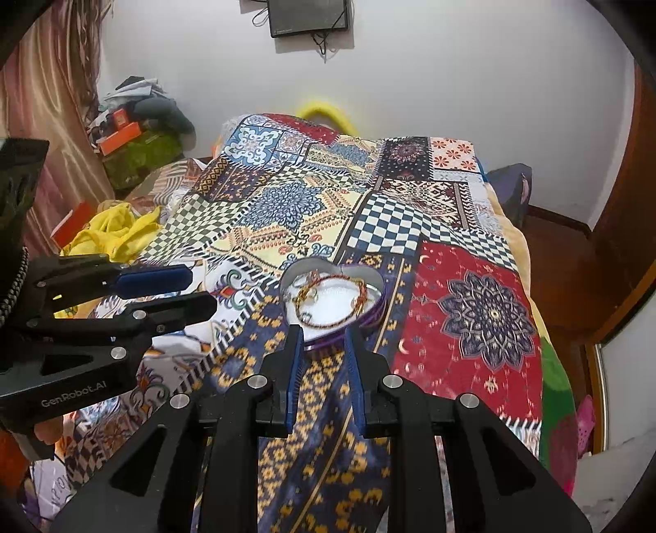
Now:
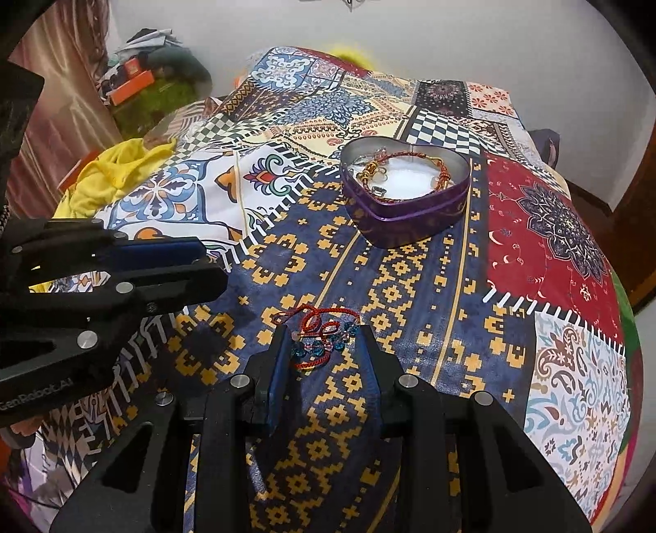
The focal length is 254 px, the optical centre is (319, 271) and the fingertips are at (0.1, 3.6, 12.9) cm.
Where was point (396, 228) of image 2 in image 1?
[318, 346]
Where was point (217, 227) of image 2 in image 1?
[192, 342]
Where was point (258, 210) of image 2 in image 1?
[222, 323]
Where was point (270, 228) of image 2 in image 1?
[230, 341]
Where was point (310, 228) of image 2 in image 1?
[258, 344]
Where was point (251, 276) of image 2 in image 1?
[218, 381]
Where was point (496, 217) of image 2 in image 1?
[412, 324]
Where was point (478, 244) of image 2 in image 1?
[386, 354]
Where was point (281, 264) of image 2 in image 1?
[237, 372]
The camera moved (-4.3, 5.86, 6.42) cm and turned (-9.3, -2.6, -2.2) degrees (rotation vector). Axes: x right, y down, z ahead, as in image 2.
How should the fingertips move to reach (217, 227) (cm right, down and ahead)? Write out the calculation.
Same point in image 1: (192, 342)
Lens distortion: too large to triangulate
Depth by eye ≈ 16.6 cm
Right of the camera ≈ -7.2 cm
Down from the camera ≈ -3.0 cm
From the fingertips = (right, down, depth) − fingertips = (-7.2, -3.0, 16.6) − (0.1, 3.6, 12.9) = (-7.3, -6.6, 3.7) cm
Between the fingers? no
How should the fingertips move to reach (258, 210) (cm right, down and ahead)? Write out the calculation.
Same point in image 1: (222, 323)
Lens distortion: too large to triangulate
Depth by eye ≈ 19.6 cm
Right of the camera ≈ -4.9 cm
Down from the camera ≈ -4.8 cm
From the fingertips = (right, down, depth) − fingertips = (-4.9, -4.8, 19.6) − (0.1, 3.6, 12.9) = (-5.0, -8.4, 6.7) cm
Between the fingers? no
